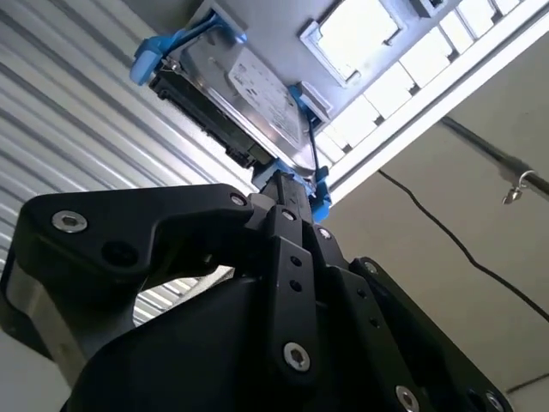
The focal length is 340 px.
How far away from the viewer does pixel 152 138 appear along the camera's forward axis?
337 millimetres

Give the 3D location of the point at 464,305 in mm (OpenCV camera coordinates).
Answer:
(949, 500, 1670)

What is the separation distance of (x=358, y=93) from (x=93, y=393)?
30.3cm

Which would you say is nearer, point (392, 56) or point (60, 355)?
point (60, 355)

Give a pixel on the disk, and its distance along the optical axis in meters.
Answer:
(250,95), 0.195 meters

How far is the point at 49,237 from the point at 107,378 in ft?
0.099

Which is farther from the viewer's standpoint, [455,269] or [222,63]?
[455,269]

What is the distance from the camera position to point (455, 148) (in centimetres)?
116.3

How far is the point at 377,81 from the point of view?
0.307 meters

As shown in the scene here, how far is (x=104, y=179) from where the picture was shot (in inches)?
14.22

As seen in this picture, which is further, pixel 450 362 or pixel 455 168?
pixel 455 168

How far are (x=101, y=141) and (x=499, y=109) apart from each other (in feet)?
3.815

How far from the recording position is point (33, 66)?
0.996 feet

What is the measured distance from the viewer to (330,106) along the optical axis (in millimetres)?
311

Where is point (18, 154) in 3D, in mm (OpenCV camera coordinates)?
(-261, -51, 344)

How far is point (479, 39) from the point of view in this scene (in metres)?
0.287

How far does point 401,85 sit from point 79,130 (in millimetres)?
311

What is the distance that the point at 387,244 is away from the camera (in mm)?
1428
